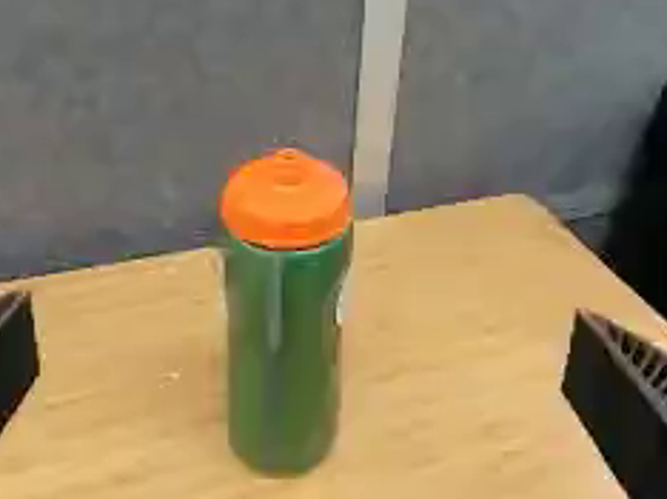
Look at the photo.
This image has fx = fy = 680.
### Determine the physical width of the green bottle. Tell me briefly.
Edge to edge, the green bottle spans 60 mm.

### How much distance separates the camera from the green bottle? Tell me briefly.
The distance between the lens and the green bottle is 343 mm.

